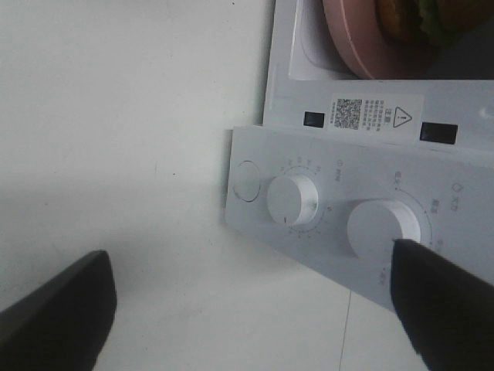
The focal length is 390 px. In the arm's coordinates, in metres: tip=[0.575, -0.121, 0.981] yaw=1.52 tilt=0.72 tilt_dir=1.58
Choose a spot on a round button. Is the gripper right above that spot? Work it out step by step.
Round button: pixel (247, 180)
Going straight down, the gripper lands at: (40, 142)
Error right in the picture ≈ 0.132 m
Error up in the picture ≈ -0.041 m
Picture right, in the arm's axes = (cos(yaw), sin(yaw)) = (cos(1.52), sin(1.52)) = (0.051, 0.999)
Picture up, in the arm's axes = (-sin(yaw), cos(yaw)) = (-0.999, 0.051)
Move = error right · picture right + error up · picture up = 0.132 · (0.051, 0.999) + (-0.041) · (-0.999, 0.051) = (0.048, 0.130) m
Target = tip + move = (0.575, -0.121) + (0.048, 0.130) = (0.623, 0.009) m
Length of the move = √(0.048² + 0.130²) = 0.139 m
Lined up (within 0.02 m)? 0.139 ≥ 0.02, so no
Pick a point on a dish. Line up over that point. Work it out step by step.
Dish: pixel (351, 39)
Going straight down, the gripper lands at: (40, 142)
Error right in the picture ≈ 0.220 m
Error up in the picture ≈ 0.070 m
Picture right, in the arm's axes = (cos(yaw), sin(yaw)) = (cos(1.52), sin(1.52)) = (0.051, 0.999)
Picture up, in the arm's axes = (-sin(yaw), cos(yaw)) = (-0.999, 0.051)
Move = error right · picture right + error up · picture up = 0.220 · (0.051, 0.999) + 0.070 · (-0.999, 0.051) = (-0.059, 0.223) m
Target = tip + move = (0.575, -0.121) + (-0.059, 0.223) = (0.516, 0.102) m
Length of the move = √((-0.059)² + 0.223²) = 0.231 m
Lined up before the move (within 0.02 m)? 0.231 ≥ 0.02, so no
